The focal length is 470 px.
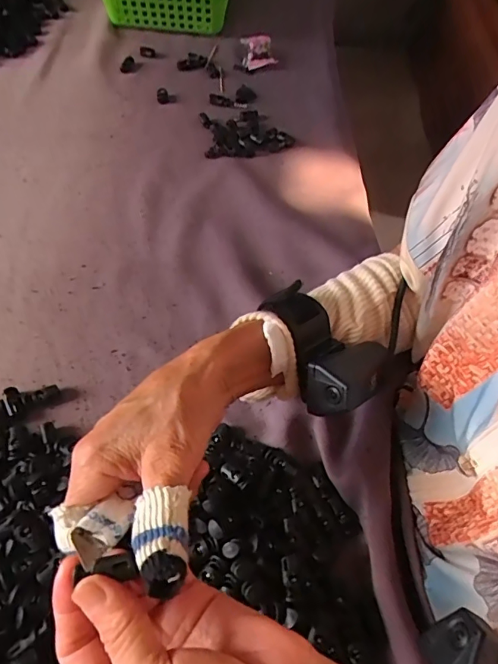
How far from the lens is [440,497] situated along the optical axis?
0.995 ft

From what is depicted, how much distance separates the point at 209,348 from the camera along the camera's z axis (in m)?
0.27

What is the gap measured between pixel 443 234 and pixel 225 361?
16.8 centimetres

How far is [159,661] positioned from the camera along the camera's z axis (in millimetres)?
182

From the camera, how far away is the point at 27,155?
54.1cm

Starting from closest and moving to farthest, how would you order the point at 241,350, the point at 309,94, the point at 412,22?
the point at 241,350 → the point at 309,94 → the point at 412,22

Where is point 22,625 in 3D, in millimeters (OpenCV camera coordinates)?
(-137, 177, 282)

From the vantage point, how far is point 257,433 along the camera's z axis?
0.38m

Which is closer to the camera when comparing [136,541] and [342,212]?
[136,541]

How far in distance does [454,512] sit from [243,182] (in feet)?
1.32

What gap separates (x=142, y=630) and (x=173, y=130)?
1.786 feet

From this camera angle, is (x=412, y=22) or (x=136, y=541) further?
(x=412, y=22)

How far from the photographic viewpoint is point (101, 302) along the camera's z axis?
1.440 feet

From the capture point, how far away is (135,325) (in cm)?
42.7

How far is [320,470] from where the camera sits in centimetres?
35.5

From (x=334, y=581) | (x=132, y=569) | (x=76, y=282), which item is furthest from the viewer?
(x=76, y=282)

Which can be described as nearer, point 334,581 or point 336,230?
point 334,581

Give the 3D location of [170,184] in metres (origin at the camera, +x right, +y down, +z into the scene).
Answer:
(-0.089, -0.168, 0.528)

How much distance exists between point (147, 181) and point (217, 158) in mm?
91

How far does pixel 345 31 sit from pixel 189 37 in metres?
0.93

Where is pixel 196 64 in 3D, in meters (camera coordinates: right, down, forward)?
(-0.075, -0.384, 0.668)

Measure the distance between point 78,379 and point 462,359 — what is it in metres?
0.30

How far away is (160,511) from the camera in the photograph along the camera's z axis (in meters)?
0.21
